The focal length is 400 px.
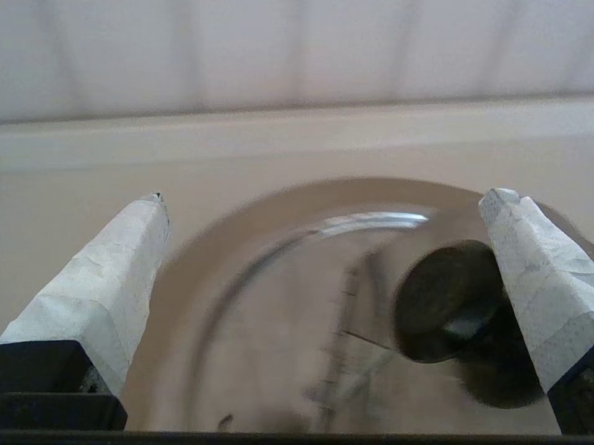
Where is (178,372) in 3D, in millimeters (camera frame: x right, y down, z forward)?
(-54, 68, 180)

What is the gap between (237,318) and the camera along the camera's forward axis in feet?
0.67

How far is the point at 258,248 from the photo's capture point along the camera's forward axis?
228 millimetres

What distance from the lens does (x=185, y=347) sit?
188 millimetres

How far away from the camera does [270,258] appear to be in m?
0.23

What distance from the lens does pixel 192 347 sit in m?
0.19

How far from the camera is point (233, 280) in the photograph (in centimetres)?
21.3

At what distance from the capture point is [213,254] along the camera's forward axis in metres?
0.22

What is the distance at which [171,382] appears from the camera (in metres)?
0.18

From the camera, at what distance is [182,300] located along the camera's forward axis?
0.20 m

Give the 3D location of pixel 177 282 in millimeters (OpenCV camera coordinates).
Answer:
(-64, 32, 213)
